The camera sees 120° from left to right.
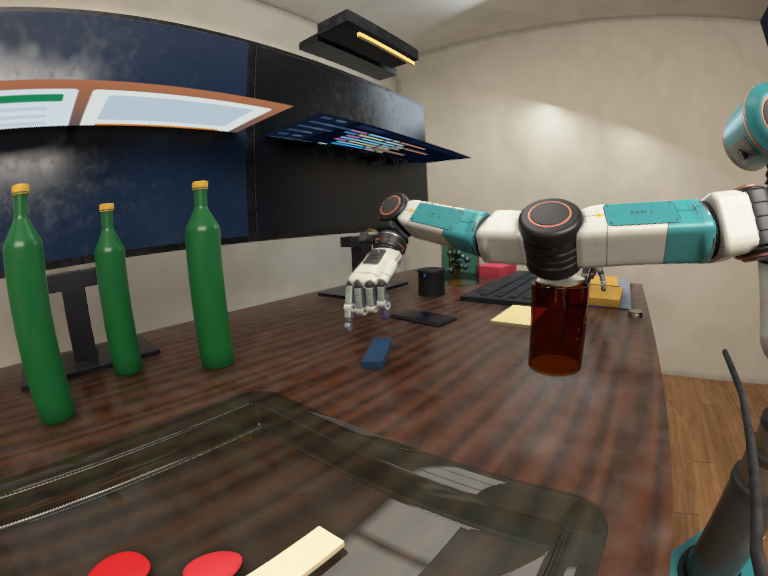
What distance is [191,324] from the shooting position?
1.013 m

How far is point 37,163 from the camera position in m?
0.516

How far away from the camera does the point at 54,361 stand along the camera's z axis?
15.72 inches

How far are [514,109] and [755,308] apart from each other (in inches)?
87.17

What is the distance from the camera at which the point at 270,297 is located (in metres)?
2.085

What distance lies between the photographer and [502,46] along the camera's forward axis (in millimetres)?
2266

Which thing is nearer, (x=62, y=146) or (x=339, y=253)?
(x=62, y=146)

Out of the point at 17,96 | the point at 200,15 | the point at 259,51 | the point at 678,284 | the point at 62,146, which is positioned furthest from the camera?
the point at 678,284

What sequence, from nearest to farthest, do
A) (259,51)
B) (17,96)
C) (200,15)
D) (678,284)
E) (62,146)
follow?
(17,96)
(62,146)
(259,51)
(200,15)
(678,284)

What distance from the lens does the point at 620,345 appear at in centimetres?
68.0

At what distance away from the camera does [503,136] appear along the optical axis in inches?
95.86

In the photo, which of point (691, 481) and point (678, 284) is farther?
point (678, 284)

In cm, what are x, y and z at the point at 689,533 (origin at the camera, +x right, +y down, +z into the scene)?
(105.7, 85.0, 74.4)

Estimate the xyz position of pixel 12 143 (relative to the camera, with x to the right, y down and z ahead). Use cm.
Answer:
(-80.6, -31.3, 45.4)

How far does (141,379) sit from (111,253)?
253 millimetres

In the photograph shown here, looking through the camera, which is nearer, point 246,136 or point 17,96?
point 17,96

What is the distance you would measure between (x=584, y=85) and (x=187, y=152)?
8.045 ft

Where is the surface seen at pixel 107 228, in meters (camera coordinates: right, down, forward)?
(-0.544, -0.117, 0.572)

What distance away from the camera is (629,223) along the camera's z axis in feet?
1.363

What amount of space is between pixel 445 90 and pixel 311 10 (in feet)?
4.058

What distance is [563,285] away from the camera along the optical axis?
54.2cm

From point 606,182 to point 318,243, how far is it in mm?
1973

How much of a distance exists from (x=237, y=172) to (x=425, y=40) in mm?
2323
